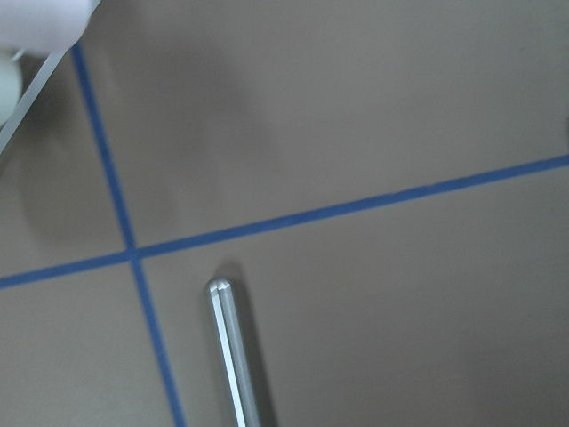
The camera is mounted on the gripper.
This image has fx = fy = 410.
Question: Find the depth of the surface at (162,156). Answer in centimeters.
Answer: It's roughly 35.4 centimeters from the lens.

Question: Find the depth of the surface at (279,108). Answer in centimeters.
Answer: It's roughly 35.2 centimeters from the lens.

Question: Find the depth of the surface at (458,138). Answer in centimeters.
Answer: It's roughly 35.7 centimeters from the lens.

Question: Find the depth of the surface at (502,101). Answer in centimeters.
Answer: It's roughly 35.5 centimeters from the lens.

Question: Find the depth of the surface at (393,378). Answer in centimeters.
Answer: It's roughly 37.6 centimeters from the lens.

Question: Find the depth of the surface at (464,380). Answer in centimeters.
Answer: It's roughly 37.7 centimeters from the lens.

